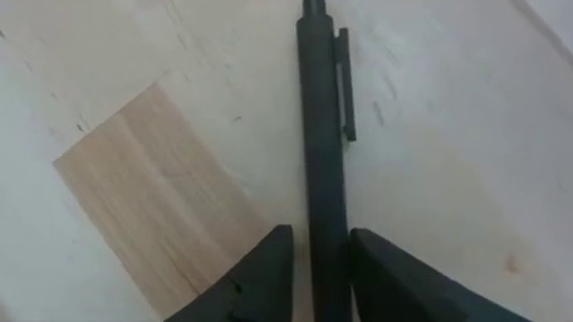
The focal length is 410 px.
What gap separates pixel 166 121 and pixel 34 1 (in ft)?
0.165

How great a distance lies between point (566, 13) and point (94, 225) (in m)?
0.134

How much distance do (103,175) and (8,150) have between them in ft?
0.088

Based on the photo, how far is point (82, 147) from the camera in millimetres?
105

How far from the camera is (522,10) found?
0.355ft

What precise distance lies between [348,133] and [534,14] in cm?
6.0

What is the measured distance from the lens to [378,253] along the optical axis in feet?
0.284

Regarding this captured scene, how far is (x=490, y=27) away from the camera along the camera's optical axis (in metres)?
0.108

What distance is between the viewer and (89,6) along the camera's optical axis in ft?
0.365

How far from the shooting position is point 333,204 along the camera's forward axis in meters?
0.097

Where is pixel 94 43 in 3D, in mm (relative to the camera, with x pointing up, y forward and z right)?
(32, 110, -52)

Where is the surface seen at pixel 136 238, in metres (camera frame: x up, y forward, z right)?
(-0.019, 0.101, -0.037)

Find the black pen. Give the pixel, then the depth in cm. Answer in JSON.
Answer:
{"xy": [321, 144], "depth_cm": 9.9}

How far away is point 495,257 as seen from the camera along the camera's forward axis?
102 millimetres

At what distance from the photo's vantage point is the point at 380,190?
0.101m
